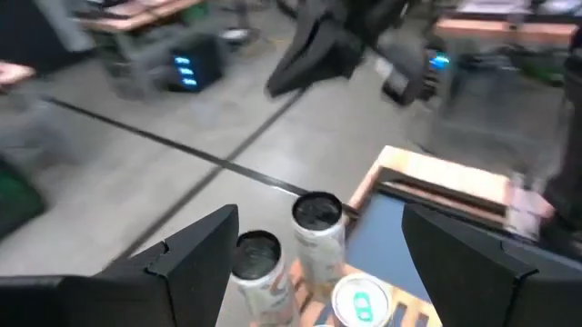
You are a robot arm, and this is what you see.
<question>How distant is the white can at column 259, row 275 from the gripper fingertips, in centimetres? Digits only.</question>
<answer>19.0</answer>
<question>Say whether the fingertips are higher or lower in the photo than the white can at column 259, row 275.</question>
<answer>higher</answer>
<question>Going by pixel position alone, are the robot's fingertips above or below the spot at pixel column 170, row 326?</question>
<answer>above</answer>
